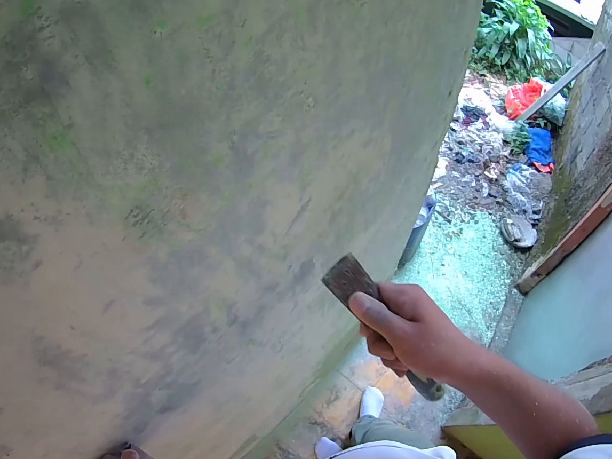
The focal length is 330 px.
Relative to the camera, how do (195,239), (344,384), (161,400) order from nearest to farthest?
1. (195,239)
2. (161,400)
3. (344,384)

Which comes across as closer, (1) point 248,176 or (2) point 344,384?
(1) point 248,176

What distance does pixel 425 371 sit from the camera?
24.5 cm

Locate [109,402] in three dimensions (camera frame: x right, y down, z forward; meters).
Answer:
(-0.144, 0.124, 0.183)

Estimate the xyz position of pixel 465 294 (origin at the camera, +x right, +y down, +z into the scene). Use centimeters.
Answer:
(85.8, 32.3, 158.3)

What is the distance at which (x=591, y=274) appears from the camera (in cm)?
83.5

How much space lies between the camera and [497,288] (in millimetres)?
1580

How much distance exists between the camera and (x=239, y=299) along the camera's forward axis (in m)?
0.258

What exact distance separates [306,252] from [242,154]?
0.547ft

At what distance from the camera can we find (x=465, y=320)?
149.7 cm

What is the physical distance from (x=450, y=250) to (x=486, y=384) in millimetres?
1651

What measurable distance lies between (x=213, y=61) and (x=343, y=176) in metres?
0.180

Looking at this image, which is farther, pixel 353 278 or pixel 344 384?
pixel 344 384

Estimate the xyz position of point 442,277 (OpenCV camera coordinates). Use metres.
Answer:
(0.730, 0.240, 1.633)

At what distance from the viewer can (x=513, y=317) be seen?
1448 mm

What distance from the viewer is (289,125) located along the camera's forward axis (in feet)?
0.599

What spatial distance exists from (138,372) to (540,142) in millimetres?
2758

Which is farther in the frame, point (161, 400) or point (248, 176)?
point (161, 400)

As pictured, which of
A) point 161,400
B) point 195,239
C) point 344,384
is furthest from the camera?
point 344,384

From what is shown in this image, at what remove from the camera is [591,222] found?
900 millimetres

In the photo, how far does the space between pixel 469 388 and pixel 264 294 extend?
8.36 inches

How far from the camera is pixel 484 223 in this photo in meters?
1.824

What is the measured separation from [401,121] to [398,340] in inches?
8.25
